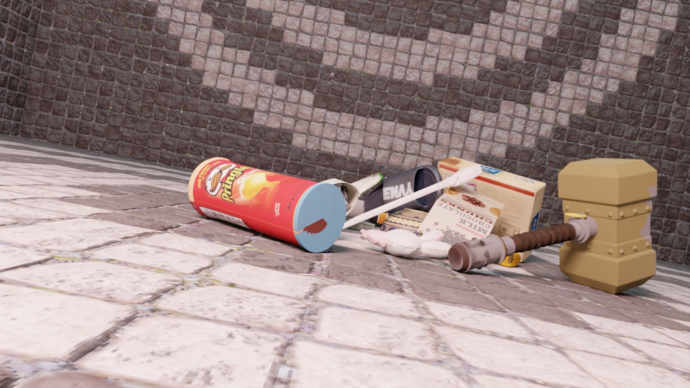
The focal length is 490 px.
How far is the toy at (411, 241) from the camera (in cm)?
68.6
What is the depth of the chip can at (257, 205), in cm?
63.0
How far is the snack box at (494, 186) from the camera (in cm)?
99.2
